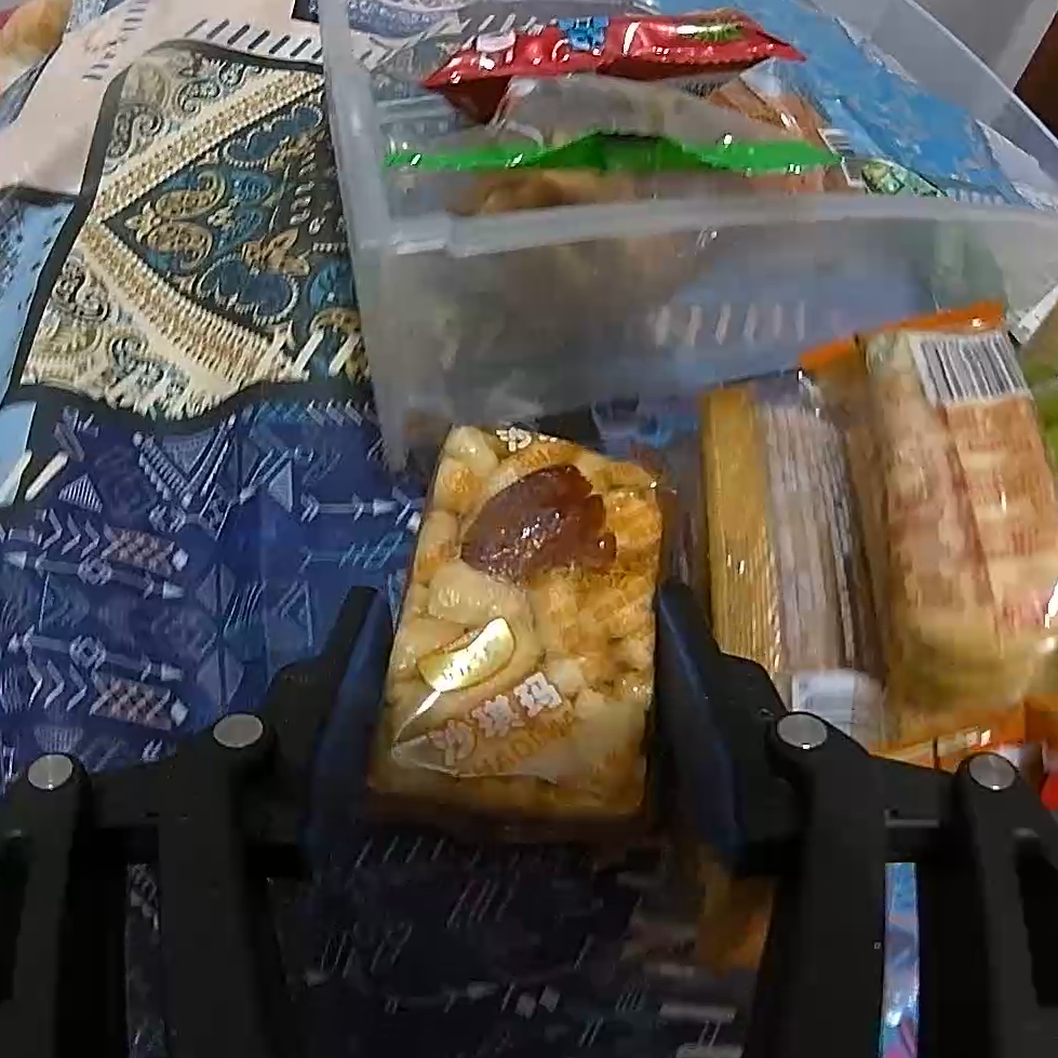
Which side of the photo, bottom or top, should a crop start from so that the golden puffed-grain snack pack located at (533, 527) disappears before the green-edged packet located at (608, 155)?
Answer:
bottom
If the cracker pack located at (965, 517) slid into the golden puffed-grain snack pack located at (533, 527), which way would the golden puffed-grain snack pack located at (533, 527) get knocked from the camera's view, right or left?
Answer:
left
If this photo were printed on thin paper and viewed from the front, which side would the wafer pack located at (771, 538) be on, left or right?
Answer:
right
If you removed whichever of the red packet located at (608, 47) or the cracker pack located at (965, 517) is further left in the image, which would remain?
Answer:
the cracker pack
